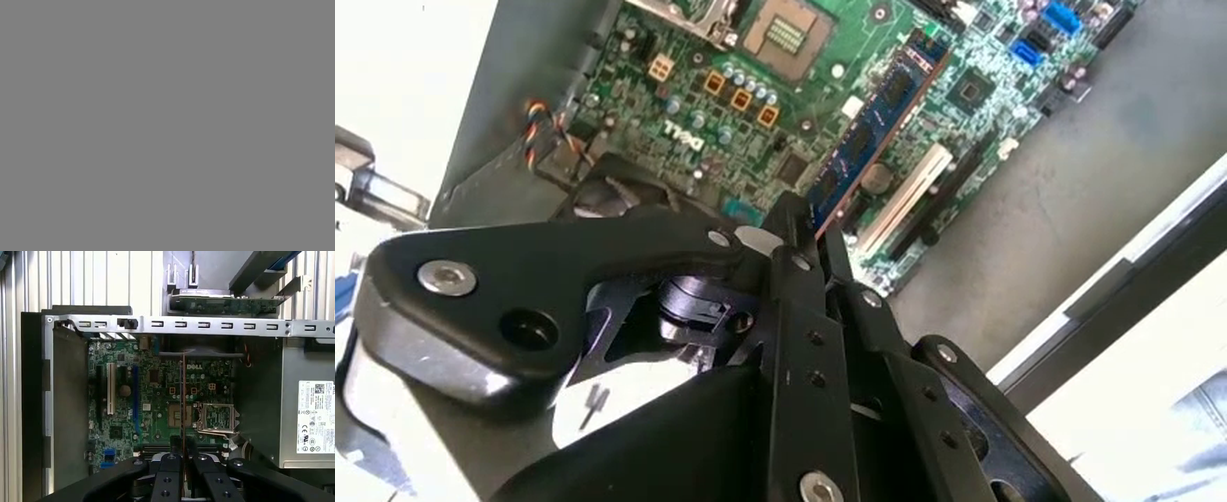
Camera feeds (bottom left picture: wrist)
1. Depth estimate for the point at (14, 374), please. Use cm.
Roughly 36.2 cm
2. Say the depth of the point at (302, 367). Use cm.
Roughly 21.6 cm
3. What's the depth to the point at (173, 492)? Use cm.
Roughly 8.0 cm
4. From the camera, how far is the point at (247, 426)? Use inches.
Roughly 12.0 in
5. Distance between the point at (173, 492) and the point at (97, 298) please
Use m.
Roughly 0.357 m
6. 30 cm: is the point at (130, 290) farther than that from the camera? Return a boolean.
True
